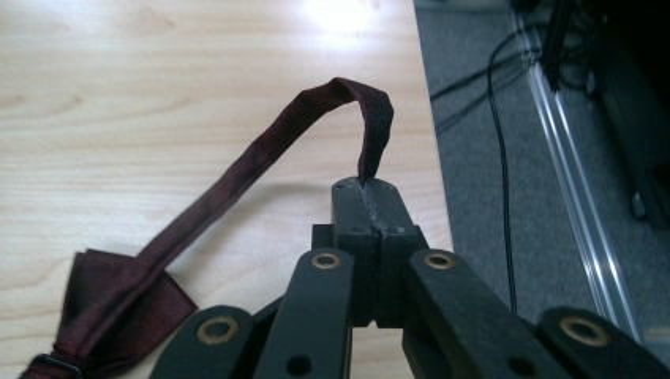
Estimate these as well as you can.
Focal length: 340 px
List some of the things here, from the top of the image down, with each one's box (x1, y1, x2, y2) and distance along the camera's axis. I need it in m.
- black cable: [570, 2, 596, 35]; 1.047 m
- black cable: [487, 30, 523, 313]; 0.931 m
- black cable: [558, 46, 588, 92]; 1.091 m
- black cable: [430, 54, 520, 101]; 1.088 m

